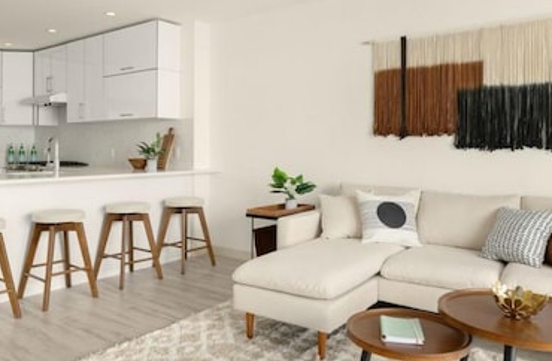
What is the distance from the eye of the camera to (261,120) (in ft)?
16.1

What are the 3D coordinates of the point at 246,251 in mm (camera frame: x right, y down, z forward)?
(-300, 710, 5096)

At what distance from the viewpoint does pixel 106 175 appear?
4.22 meters

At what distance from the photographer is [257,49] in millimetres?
4914

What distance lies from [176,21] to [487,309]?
13.6ft

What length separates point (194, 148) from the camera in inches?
205

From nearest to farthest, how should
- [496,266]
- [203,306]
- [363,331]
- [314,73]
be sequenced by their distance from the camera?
1. [363,331]
2. [496,266]
3. [203,306]
4. [314,73]

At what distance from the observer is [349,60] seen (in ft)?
14.2

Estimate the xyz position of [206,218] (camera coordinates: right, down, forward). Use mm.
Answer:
(-762, 408, 5448)

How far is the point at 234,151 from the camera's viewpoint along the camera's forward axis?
5.16 metres

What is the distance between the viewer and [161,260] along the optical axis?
4.92 meters

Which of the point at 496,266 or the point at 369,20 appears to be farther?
the point at 369,20

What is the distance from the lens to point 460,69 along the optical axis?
12.3 feet

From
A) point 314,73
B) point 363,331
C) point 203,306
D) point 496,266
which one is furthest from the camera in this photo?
point 314,73

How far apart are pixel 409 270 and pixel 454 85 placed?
60.3 inches

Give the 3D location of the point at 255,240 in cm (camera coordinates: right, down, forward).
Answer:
(-18, 52, 438)

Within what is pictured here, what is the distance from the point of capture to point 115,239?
4.49 m

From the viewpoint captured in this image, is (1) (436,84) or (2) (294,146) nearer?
(1) (436,84)

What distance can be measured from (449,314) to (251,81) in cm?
337

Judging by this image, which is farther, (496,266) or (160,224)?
(160,224)

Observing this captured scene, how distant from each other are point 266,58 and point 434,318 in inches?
127

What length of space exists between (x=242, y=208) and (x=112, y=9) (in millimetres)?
2336

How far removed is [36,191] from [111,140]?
2.30 meters
